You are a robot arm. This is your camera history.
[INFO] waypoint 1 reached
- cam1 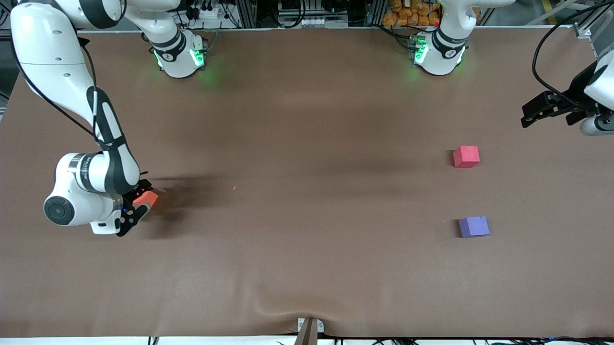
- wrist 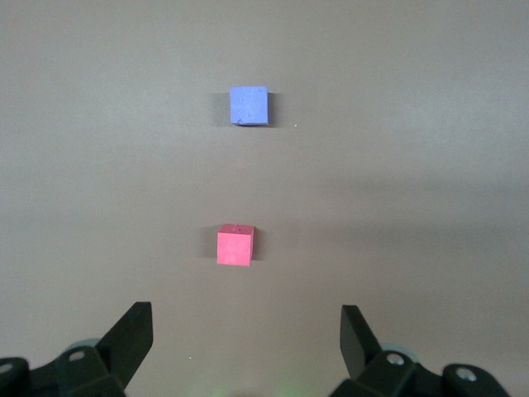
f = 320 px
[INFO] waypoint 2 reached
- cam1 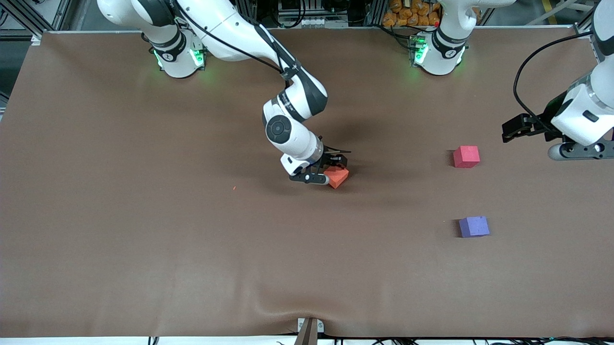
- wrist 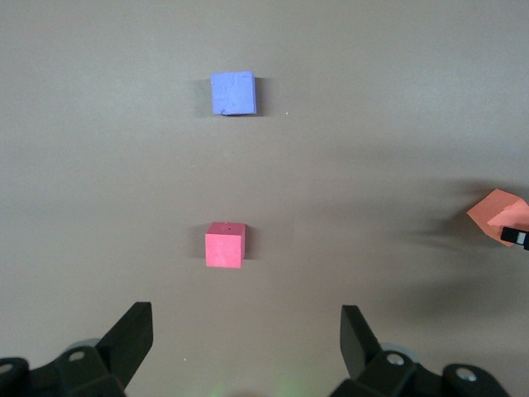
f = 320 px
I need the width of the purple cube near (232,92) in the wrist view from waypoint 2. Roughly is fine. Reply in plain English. My estimate is 0.06 metres.
